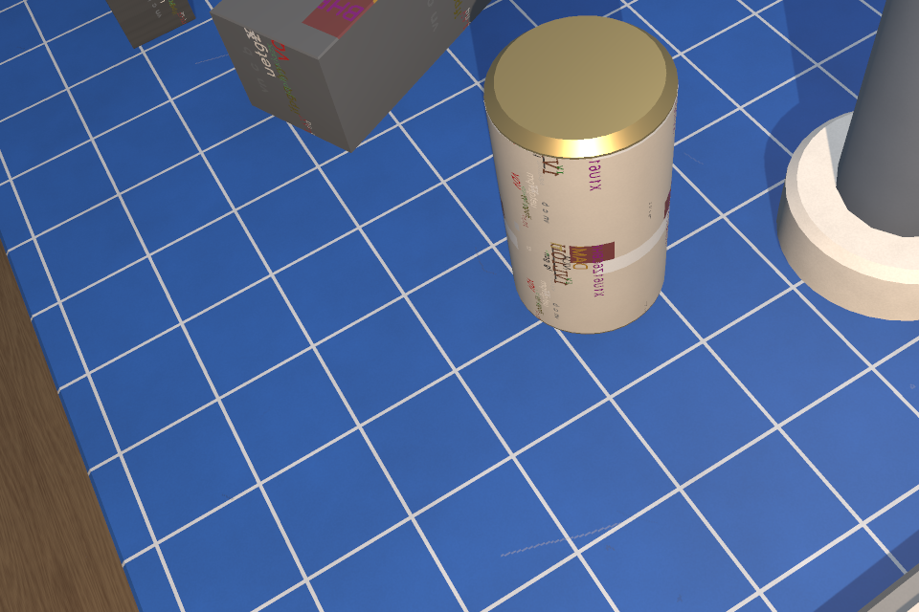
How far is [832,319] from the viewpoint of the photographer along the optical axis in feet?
1.309

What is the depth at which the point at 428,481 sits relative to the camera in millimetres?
386

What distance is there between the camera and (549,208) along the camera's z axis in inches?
13.33

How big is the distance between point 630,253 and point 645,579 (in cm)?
12.1

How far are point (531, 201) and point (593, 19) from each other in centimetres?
6.7

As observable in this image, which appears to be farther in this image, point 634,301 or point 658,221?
point 634,301

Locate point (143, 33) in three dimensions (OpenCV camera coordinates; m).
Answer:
(-0.180, -0.155, 0.548)

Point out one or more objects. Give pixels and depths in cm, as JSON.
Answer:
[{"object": "can", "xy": [584, 167], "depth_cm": 31.5}]

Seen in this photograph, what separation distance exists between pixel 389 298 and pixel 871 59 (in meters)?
0.218

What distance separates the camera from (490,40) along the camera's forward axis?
515 mm

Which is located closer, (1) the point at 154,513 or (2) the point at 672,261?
(1) the point at 154,513

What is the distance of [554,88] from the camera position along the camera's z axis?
1.061ft

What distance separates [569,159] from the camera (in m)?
0.313

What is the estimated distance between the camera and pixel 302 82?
458 mm

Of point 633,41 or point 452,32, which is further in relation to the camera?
point 452,32

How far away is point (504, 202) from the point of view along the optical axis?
1.189 feet

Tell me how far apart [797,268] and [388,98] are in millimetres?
218

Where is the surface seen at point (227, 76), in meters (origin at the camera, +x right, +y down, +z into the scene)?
(-0.128, -0.127, 0.529)
